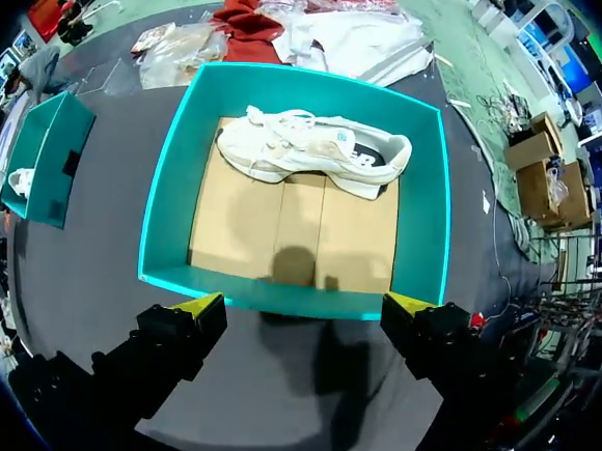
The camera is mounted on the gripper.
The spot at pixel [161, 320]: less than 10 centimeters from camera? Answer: Yes.
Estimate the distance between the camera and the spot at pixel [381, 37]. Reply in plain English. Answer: Somewhere near 125.4 centimeters.
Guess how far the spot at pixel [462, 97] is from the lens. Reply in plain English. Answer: The depth is 141.2 centimeters.
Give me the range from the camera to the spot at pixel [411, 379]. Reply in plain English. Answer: The camera is 35.2 centimeters from the spot at pixel [411, 379].
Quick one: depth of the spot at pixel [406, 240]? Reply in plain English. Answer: Approximately 33.5 centimeters.
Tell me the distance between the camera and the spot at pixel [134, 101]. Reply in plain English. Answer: The camera is 35.1 centimeters from the spot at pixel [134, 101].
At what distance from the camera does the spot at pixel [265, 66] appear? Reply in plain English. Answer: The depth is 23.7 centimeters.
